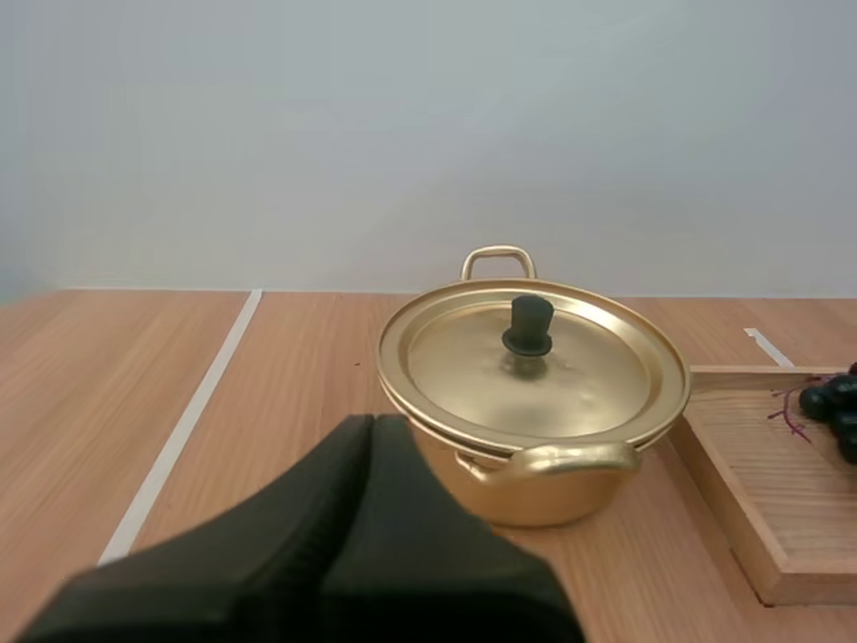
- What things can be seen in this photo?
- gold pot with lid, wooden tray, dark round objects, white tape strips, black gripper
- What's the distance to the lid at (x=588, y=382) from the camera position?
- It's about 27.0 centimetres away.
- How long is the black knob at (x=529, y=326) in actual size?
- Roughly 3.4 centimetres.
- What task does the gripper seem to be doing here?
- It may be about to lift the lid off the pot, though the photo doesn't make the task certain.
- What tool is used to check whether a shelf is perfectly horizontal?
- a spirit level
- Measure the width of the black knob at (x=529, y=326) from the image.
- I'd put it at 2.1 centimetres.
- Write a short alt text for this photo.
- A black gripper in front of a lidded gold pot on a wood-grain table, with a wooden tray to the right.
